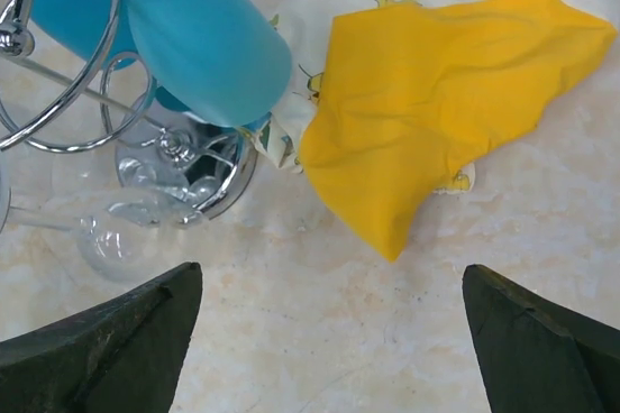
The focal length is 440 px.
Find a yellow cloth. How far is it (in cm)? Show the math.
Location: (427, 89)
Endpoints: (371, 10), (498, 146)
Size in pixels = √((498 − 371)² + (146 − 10)²) = 186 px
Real size ≈ 15.2 cm
Depth = focal length × real size / size in pixels = 440 × 15.2 / 186 = 36.0 cm
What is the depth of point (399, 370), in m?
0.368
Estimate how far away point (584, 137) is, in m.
0.362
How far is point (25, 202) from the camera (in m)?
0.471
